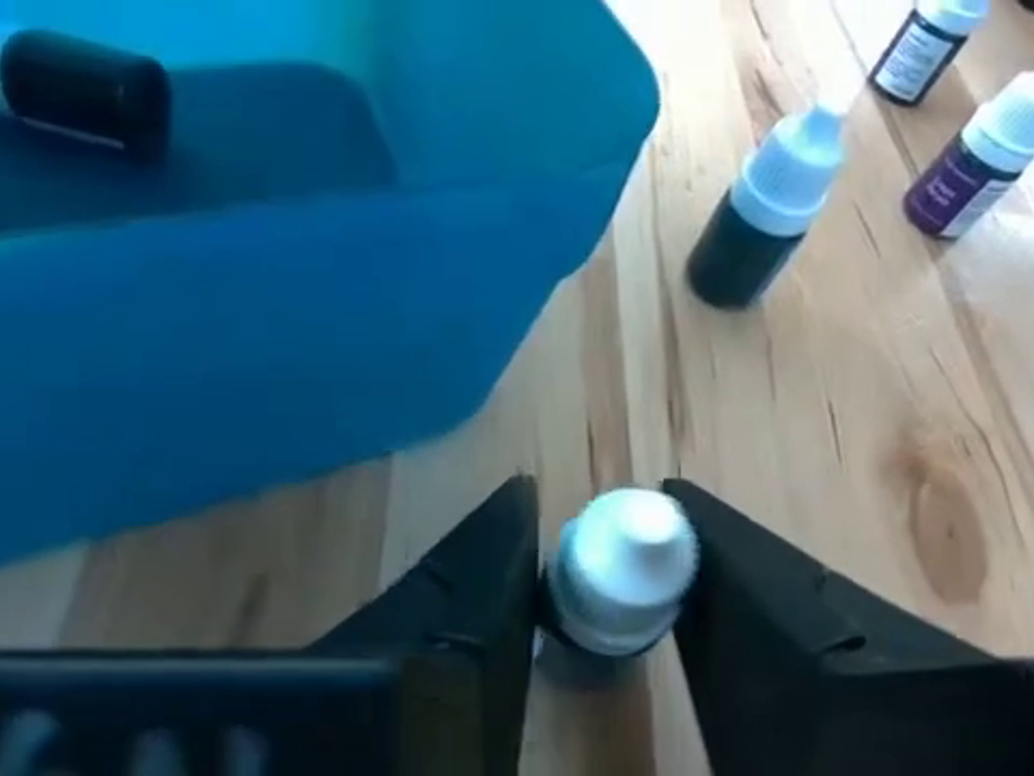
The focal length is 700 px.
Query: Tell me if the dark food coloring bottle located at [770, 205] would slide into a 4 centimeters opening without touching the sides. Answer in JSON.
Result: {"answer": true}
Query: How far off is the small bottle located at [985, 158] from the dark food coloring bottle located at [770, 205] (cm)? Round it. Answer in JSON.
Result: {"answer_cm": 8}
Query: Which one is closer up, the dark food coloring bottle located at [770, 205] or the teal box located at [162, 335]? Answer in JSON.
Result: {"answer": "teal box"}
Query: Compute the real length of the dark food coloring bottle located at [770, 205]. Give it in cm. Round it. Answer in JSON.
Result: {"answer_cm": 5}
